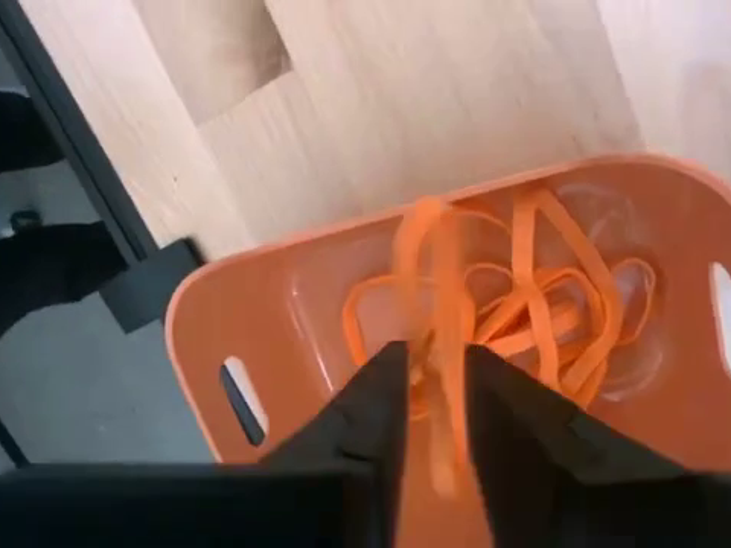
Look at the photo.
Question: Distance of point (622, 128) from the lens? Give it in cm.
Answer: I'd estimate 14.9 cm.

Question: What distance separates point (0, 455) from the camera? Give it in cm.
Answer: Close to 165.8 cm.

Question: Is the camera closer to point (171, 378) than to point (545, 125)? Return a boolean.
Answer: False

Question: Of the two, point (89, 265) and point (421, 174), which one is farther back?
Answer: Point (89, 265), I'd say.

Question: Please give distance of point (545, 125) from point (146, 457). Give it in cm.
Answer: About 164.2 cm, straight-line.

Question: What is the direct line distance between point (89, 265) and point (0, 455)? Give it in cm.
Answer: ~124.4 cm

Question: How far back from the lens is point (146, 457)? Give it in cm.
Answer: 150.9 cm from the camera.

